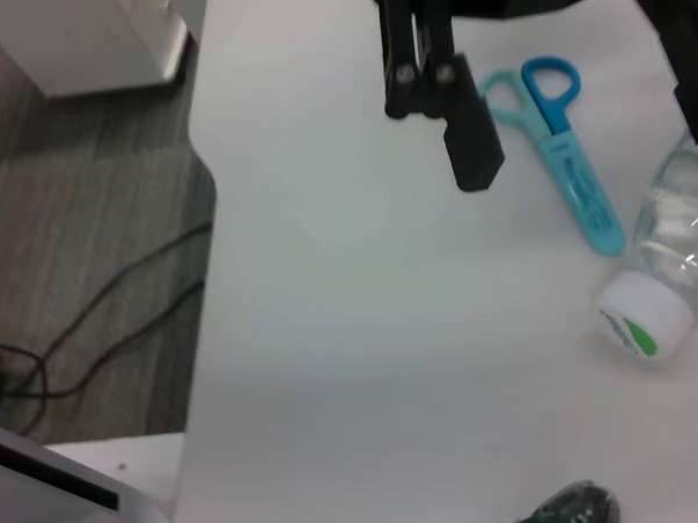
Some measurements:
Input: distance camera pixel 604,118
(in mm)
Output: ~342 mm
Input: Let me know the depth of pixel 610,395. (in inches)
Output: ~10.8 in
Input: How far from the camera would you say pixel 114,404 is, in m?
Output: ~1.326 m
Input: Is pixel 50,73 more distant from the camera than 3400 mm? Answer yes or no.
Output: no
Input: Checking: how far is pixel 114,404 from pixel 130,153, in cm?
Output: ~61.7 cm
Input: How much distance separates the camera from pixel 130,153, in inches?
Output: ~65.0 in
